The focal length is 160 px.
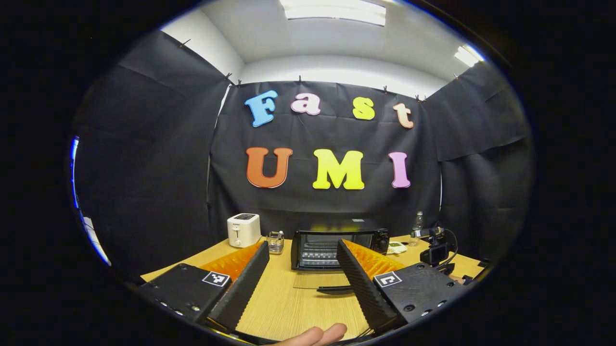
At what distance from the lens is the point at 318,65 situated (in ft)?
4.072

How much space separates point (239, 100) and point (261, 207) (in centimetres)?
93.2

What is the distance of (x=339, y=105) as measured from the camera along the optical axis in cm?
101.9

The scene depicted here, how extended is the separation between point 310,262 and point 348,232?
18.2cm

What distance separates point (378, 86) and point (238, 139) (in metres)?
1.343

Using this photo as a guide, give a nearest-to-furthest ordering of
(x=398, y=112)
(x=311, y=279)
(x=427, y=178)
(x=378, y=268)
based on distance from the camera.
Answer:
(x=378, y=268), (x=311, y=279), (x=427, y=178), (x=398, y=112)

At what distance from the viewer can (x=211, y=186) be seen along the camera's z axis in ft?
2.873

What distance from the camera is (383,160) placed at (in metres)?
0.939

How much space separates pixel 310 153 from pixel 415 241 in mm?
845

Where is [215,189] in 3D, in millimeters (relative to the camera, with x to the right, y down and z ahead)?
(-599, 97, 898)

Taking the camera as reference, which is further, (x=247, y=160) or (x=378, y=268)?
(x=247, y=160)

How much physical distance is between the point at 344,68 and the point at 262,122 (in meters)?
1.148

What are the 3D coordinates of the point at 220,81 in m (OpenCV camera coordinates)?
(-0.666, -0.844, 0.833)

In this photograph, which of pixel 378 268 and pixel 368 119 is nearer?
pixel 378 268

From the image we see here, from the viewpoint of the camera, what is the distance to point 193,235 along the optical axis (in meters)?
0.701

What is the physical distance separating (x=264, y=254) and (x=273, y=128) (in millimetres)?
982

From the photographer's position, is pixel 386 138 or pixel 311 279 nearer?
pixel 311 279

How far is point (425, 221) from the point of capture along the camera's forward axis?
0.796 meters

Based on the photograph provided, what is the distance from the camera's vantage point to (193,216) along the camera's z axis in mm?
726

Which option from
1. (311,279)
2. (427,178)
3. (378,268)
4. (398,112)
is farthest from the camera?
(398,112)

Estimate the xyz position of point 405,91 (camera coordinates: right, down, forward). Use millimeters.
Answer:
(1020, -986, 1078)

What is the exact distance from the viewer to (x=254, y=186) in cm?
91.5

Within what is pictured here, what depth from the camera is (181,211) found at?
25.36 inches
